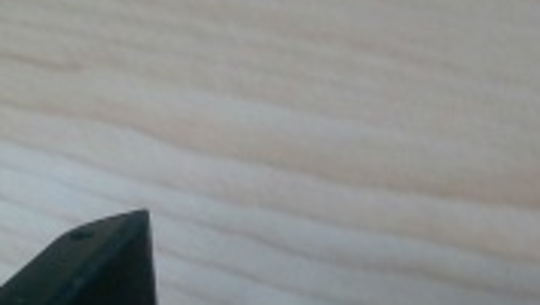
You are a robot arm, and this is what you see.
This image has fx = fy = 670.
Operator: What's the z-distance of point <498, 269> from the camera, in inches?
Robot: 5.5 in.
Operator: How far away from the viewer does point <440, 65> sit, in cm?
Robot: 17.9 cm.
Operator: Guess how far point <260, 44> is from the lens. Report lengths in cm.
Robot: 18.9 cm.
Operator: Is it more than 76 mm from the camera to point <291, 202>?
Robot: Yes.
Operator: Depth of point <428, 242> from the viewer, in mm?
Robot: 146 mm.
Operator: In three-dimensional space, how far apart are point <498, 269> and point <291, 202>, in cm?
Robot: 5.0 cm.
